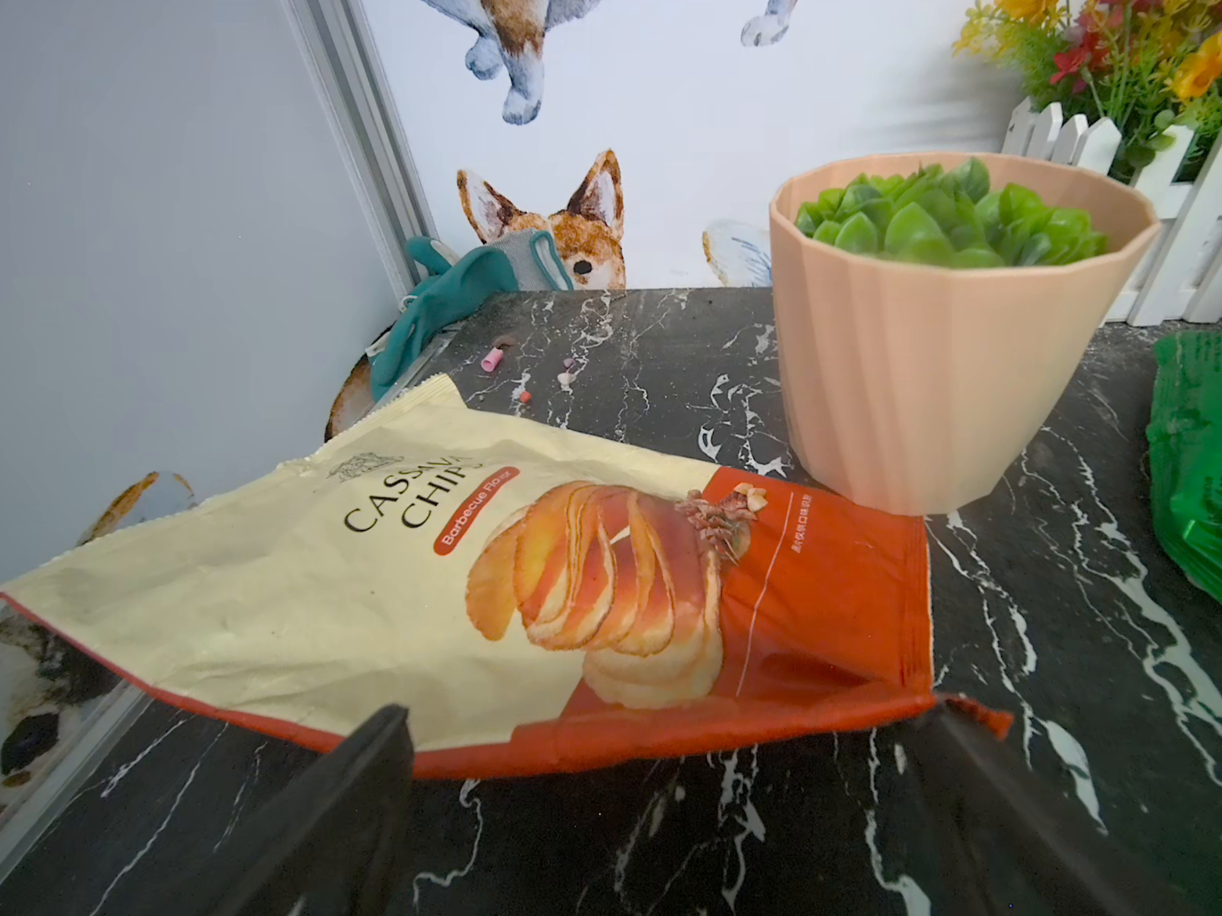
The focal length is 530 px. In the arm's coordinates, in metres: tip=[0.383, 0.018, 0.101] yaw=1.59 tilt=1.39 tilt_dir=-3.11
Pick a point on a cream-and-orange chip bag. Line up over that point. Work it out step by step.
Cream-and-orange chip bag: at (597, 600)
Spot straight below the gripper: (694, 896)
Gap right in the image ≈ -0.033 m
Gap up in the image ≈ 0.075 m
Image right, in the arm's axes = (cos(yaw), sin(yaw)) = (cos(1.59), sin(1.59)) = (-0.019, 1.000)
Image up, in the arm's axes = (-sin(yaw), cos(yaw)) = (-1.000, -0.019)
Move = gap right * image right + gap up * image up = -0.033 * (-0.019, 1.000) + 0.075 * (-1.000, -0.019) = (-0.074, -0.034) m
Target = tip + move = (0.383, 0.018) + (-0.074, -0.034) = (0.309, -0.016) m
Length of the move = sqrt((-0.074)^2 + (-0.034)^2) = 0.081 m
Already lined up (within 0.02 m)? 0.081 >= 0.02, so no
